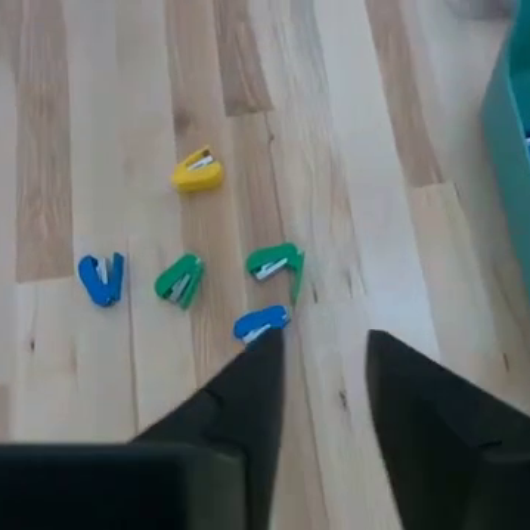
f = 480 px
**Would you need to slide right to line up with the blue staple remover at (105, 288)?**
No.

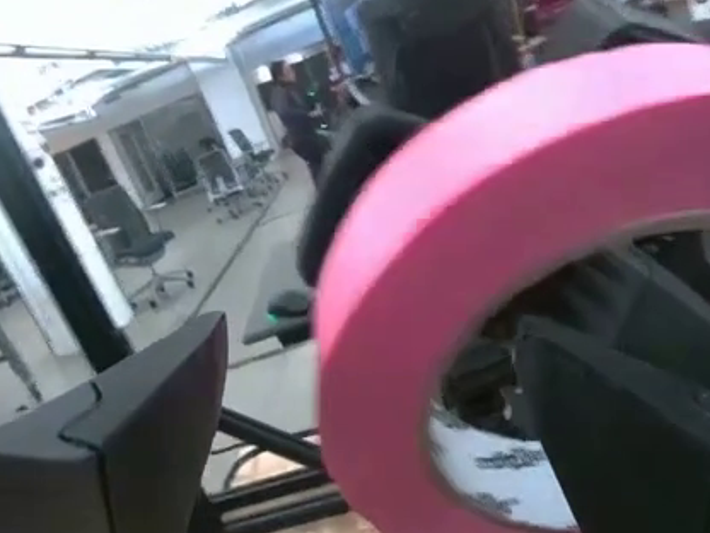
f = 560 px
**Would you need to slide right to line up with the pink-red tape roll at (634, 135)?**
Yes.

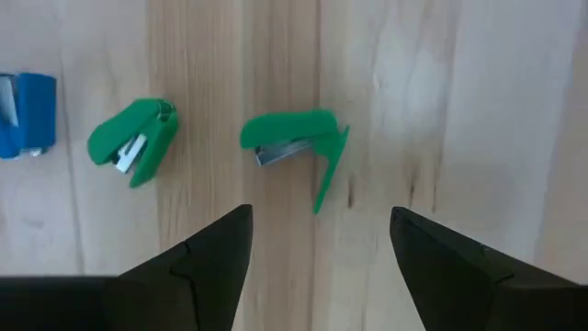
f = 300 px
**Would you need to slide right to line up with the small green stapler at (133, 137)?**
No.

